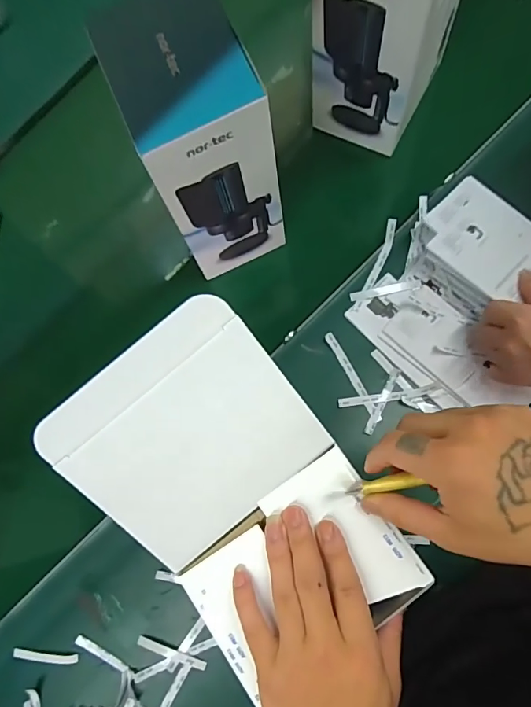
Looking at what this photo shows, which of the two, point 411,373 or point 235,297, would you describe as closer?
point 411,373

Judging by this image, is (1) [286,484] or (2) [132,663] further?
(2) [132,663]

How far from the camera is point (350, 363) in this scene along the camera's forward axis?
55.0 cm

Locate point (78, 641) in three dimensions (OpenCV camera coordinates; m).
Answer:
(-0.229, 0.352, 0.494)

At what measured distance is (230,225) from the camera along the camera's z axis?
521mm

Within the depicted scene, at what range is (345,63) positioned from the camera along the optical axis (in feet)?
1.755

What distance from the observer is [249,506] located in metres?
0.299

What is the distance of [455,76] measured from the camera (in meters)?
0.709

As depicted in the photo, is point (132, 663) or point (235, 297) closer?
point (132, 663)

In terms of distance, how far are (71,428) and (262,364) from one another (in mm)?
121

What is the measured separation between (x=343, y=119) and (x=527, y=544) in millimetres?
544

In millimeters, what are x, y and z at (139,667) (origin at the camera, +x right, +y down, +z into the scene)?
(-152, 378, 483)

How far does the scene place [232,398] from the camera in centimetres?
28.4

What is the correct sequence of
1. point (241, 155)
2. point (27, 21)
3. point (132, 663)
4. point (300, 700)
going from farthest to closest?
point (27, 21), point (132, 663), point (241, 155), point (300, 700)

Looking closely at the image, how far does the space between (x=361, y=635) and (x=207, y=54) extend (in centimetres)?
45.3

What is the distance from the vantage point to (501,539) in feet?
0.734

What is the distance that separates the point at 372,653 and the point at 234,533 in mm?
115

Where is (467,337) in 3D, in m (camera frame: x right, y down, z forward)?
(0.240, -0.014, 0.539)

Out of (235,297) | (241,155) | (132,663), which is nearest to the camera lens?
(241,155)

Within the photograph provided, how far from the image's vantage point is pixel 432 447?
0.238 metres

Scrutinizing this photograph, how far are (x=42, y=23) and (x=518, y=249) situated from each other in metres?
0.925

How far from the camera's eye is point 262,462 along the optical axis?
0.977ft

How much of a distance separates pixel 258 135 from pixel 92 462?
314mm
